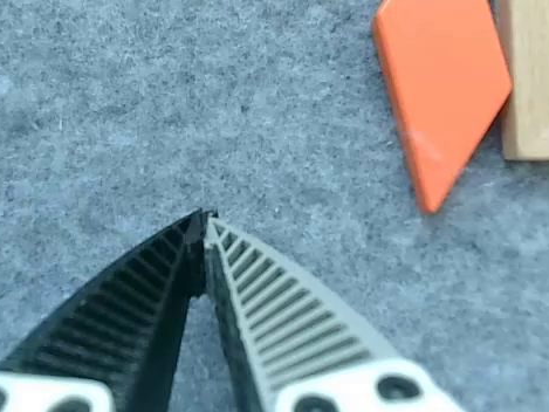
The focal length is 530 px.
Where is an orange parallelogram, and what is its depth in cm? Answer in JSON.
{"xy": [443, 53], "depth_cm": 12.0}
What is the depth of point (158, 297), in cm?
10.2
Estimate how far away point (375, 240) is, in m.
0.126
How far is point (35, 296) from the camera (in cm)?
13.4
